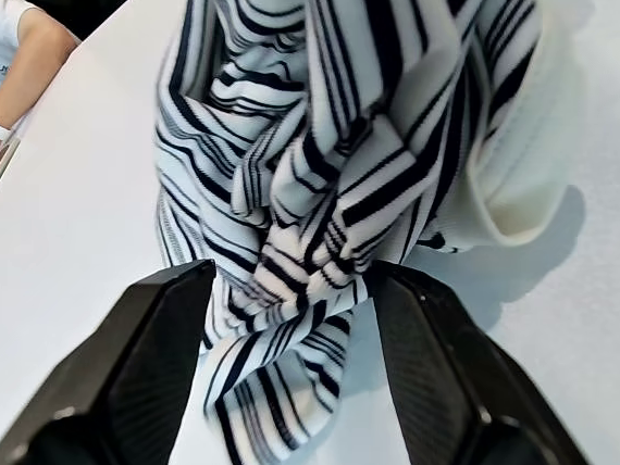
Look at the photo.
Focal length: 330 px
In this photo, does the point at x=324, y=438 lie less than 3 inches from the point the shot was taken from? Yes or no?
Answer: no
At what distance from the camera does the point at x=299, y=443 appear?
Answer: 4.3 inches
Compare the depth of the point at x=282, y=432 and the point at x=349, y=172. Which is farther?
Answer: the point at x=282, y=432
